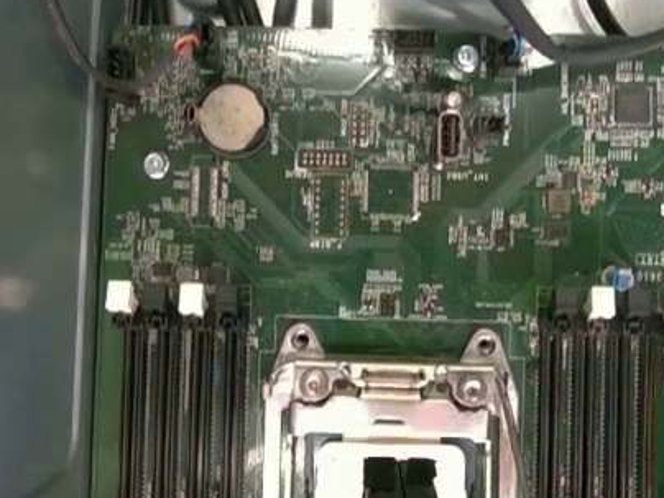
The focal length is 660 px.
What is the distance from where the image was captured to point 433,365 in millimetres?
192

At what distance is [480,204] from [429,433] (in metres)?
0.07

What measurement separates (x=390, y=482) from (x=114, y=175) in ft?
0.41

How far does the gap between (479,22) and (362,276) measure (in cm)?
9.0

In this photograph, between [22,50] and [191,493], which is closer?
[22,50]

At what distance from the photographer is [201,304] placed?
0.601ft

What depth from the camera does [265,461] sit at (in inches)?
7.76

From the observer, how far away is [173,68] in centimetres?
20.4

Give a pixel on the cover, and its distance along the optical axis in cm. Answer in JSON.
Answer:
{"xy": [395, 396], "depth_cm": 19.1}

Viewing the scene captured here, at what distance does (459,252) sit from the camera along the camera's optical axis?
0.646 feet

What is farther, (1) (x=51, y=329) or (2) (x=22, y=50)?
(1) (x=51, y=329)

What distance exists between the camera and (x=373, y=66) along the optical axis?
0.20 meters

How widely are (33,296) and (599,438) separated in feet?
0.54

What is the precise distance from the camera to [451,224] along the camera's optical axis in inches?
7.77

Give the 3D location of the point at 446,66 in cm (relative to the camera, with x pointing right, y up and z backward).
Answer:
(3.5, 5.6, -19.9)

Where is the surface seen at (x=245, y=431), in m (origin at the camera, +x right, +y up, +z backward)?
(-0.026, -0.055, -0.198)

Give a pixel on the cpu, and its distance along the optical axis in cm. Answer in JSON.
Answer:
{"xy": [336, 475], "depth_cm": 19.0}

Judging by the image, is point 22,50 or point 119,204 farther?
point 119,204

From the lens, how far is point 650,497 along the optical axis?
0.19 metres
